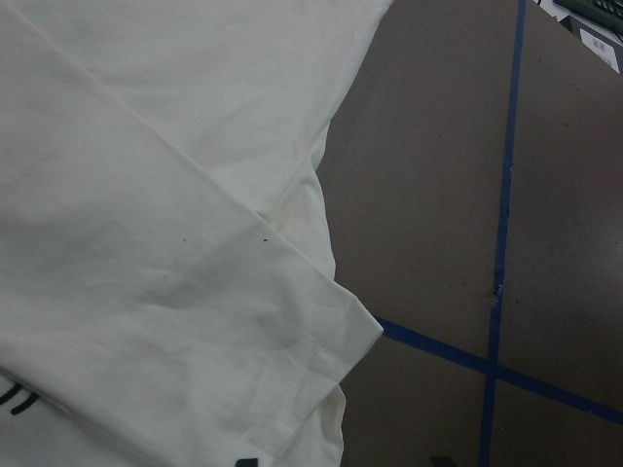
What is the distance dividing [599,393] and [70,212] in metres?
0.398

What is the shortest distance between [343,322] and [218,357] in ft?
0.214

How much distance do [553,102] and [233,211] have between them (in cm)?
37.1

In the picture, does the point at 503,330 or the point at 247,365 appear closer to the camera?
the point at 247,365

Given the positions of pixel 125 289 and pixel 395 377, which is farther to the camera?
pixel 395 377

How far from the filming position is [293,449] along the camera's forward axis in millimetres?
224

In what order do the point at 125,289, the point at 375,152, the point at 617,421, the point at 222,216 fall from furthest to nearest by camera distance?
the point at 617,421 > the point at 375,152 > the point at 222,216 > the point at 125,289

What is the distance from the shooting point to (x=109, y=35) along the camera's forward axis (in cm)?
24.3

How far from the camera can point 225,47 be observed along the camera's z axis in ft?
0.914

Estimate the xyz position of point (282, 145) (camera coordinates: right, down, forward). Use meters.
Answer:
(-0.018, -0.055, 0.274)

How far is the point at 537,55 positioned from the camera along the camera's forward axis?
457 mm

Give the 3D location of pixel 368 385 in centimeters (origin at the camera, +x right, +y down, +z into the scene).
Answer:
(3.3, 8.7, 26.5)

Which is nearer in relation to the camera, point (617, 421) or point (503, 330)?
point (503, 330)

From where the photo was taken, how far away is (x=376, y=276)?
28.9 centimetres

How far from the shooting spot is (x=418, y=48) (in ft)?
1.220

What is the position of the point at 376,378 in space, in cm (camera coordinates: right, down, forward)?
(3.8, 8.5, 26.9)

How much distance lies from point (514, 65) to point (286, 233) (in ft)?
1.055

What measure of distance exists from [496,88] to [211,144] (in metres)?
0.282

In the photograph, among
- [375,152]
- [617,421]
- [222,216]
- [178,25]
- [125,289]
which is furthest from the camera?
[617,421]

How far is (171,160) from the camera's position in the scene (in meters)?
0.231

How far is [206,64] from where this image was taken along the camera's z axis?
0.890ft

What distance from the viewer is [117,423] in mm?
197

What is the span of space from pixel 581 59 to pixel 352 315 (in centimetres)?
44.9
